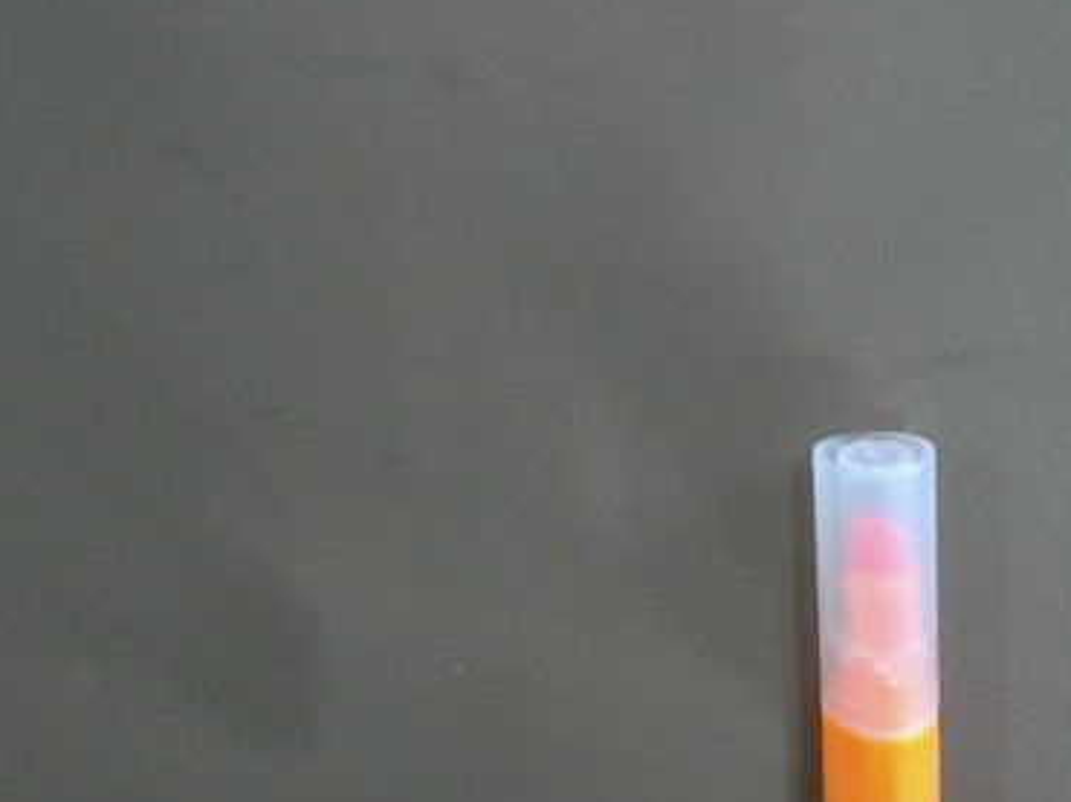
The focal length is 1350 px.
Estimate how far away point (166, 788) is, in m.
0.183
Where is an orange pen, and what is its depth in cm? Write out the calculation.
Pixel: (872, 479)
Edge pixels: (819, 674), (935, 670)
Size in the image = √((935 − 819)² + (674 − 670)²) = 116 px
True size ≈ 1.5 cm
Depth = focal length × true size ÷ size in the image = 1350 × 1.5 ÷ 116 = 17.5 cm
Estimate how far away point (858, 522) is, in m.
0.171
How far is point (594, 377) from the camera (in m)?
0.176
